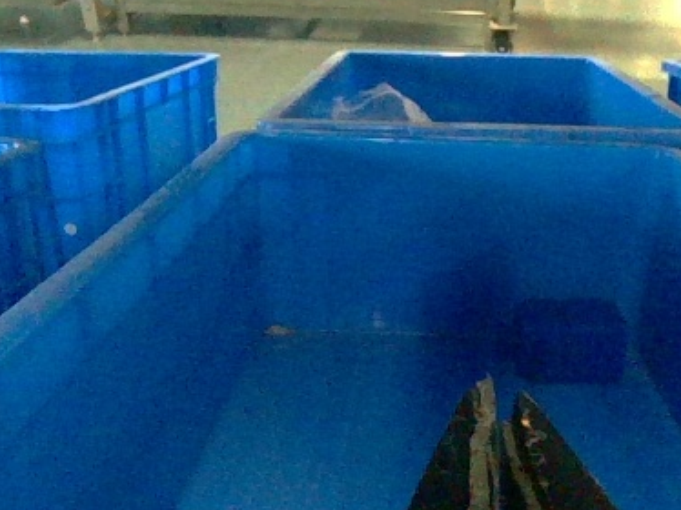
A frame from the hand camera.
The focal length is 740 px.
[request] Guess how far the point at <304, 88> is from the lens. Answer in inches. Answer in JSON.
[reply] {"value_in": 27.4}
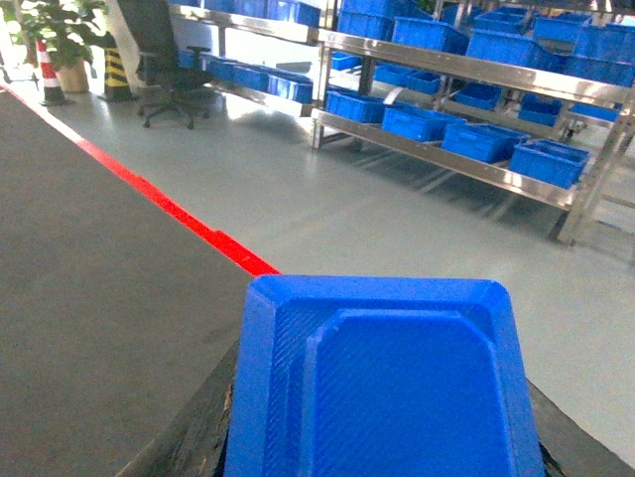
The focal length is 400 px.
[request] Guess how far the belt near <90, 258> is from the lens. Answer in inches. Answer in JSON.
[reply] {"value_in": 22.2}
